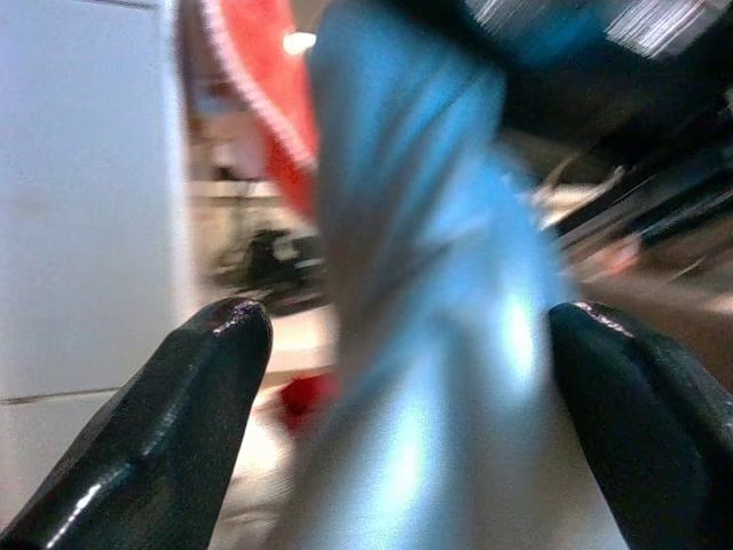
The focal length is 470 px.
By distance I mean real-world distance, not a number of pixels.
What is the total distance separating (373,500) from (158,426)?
31 mm

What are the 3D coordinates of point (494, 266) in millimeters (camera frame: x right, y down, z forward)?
(25, -2, 94)

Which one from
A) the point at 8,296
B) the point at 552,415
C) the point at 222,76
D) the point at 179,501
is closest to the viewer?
the point at 179,501

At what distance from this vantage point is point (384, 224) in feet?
0.324

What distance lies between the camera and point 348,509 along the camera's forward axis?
0.214 feet

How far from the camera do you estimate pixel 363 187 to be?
0.103 metres

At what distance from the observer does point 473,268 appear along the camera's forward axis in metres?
0.092

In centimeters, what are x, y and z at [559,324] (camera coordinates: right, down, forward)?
(3.7, 0.9, 9.2)

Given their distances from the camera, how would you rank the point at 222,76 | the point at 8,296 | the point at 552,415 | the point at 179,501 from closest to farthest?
1. the point at 179,501
2. the point at 552,415
3. the point at 8,296
4. the point at 222,76

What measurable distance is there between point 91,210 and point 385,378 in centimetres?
35.0

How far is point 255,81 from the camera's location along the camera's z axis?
0.432 m

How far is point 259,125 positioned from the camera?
1.520 ft

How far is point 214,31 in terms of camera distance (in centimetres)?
41.1

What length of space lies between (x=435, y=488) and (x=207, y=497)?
3.5 cm

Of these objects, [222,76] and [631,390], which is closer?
[631,390]

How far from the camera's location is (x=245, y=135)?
48.3 cm

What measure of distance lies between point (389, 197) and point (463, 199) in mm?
16

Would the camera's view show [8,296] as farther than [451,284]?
Yes

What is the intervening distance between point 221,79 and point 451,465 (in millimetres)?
446

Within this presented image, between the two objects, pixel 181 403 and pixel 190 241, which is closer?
pixel 181 403

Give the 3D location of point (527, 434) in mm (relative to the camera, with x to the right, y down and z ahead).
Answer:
(27, 27, 81)

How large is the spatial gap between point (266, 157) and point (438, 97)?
16.40 inches

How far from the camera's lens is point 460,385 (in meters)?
0.079
